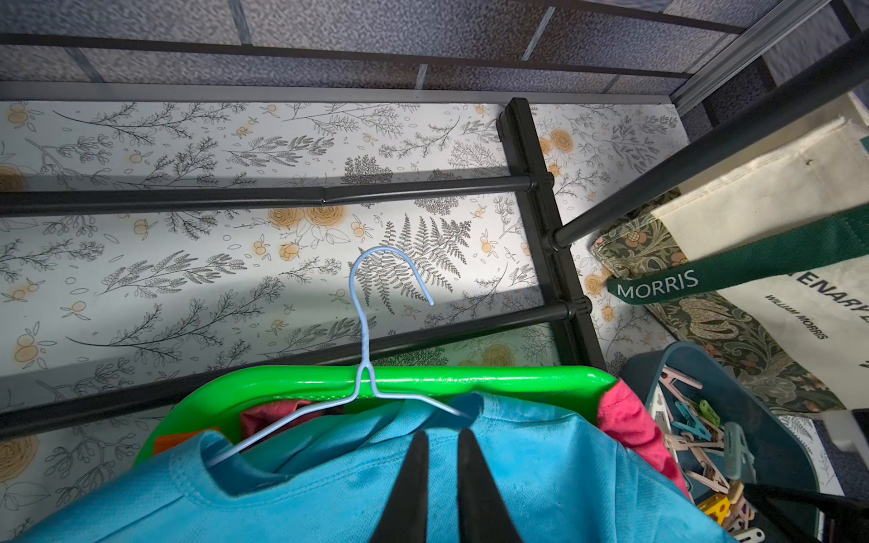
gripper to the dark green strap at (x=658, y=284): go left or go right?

From what I can see, right.

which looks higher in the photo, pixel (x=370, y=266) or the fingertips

In the photo, pixel (x=370, y=266) appears higher than the fingertips.

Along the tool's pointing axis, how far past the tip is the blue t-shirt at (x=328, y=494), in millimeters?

About 45 mm.

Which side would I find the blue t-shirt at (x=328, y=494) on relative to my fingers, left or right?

Left.

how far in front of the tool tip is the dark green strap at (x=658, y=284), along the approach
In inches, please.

Approx. 10.5 in.

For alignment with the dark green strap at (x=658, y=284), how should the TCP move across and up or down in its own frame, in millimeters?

The gripper should go 271 mm to the right and 98 mm down.

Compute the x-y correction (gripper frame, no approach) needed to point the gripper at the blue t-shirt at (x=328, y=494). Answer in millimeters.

In the gripper frame, pointing the fingers straight at the blue t-shirt at (x=328, y=494) calls for a shift of 67 mm to the left and 109 mm down.

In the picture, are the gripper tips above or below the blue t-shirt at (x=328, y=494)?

The gripper tips appear above the blue t-shirt at (x=328, y=494) in the picture.

